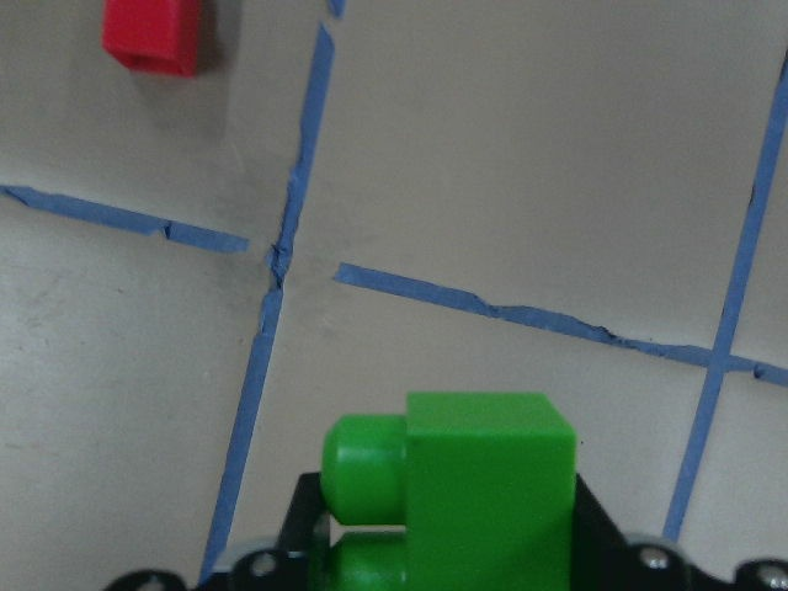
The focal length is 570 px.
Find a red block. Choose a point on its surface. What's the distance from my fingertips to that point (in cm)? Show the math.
Where the fingertips would meet: pixel (438, 501), depth ≈ 16.0 cm
Red block: pixel (149, 33), depth ≈ 24.3 cm
Forward = object depth − fingertip depth = 24.3 − 16.0 = 8.3 cm
Right of the fingertips ≈ -11.7 cm
Down from the fingertips ≈ -16.9 cm
Total distance = √(forward² + right² + down²) = √(8.3² + (-11.7)² + (-16.9)²) = 22.2 cm
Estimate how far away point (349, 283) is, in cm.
29.1
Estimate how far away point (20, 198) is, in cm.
27.7
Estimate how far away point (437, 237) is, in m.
0.293
